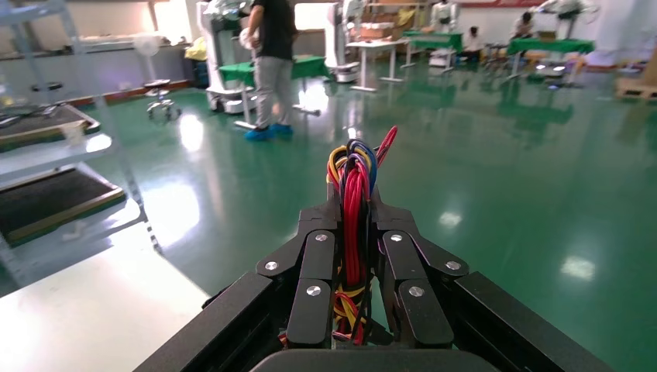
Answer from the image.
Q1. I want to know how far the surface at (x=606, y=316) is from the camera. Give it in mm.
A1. Looks like 1516 millimeters.

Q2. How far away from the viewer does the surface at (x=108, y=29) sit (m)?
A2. About 5.259 meters from the camera.

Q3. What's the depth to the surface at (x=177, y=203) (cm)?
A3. I'd say 250.4 centimeters.

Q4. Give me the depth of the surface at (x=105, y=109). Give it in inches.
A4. I'd estimate 53.6 inches.

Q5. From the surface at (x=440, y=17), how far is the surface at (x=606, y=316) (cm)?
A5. 818.6 centimeters

